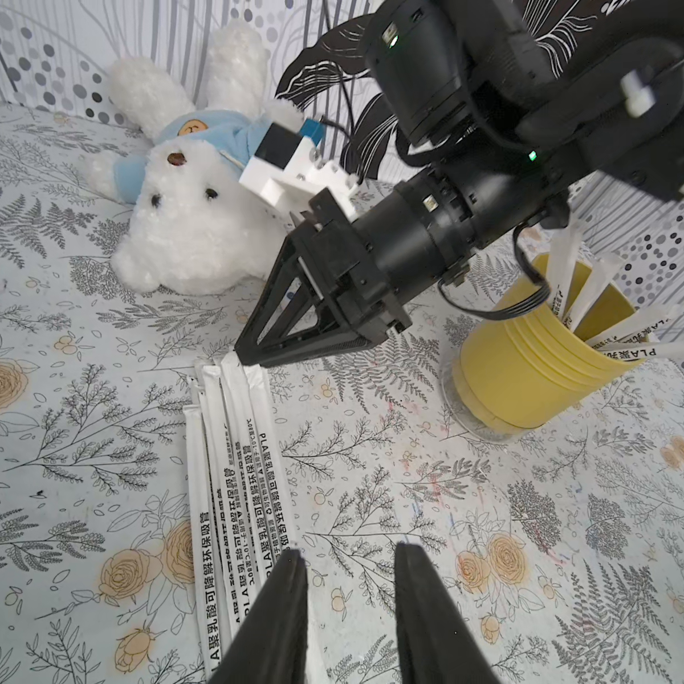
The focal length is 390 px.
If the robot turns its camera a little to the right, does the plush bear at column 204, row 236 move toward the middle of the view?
no
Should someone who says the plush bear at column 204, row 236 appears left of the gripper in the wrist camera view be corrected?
no
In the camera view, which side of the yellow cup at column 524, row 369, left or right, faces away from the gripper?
right
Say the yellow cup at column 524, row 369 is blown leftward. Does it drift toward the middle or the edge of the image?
the middle
